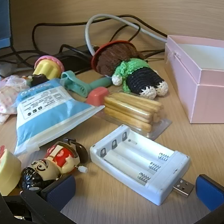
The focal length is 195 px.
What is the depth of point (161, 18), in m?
0.365
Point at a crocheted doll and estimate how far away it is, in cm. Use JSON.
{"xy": [134, 71], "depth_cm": 25.8}
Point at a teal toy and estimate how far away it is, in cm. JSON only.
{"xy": [77, 84], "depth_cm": 27.7}
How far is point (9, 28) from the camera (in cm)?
22.9
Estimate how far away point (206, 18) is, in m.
0.360
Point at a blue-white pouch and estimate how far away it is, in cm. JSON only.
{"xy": [48, 113], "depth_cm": 17.7}
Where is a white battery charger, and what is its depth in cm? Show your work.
Pixel: (142, 165)
Opposite edges: (103, 138), (190, 191)
Apparent span = sqrt((190 - 103)^2 + (191 - 138)^2) = 102 px
Actual span: about 8.9 cm
Depth = focal length * actual span / apparent span = 195 * 8.9 / 102 = 17.0 cm
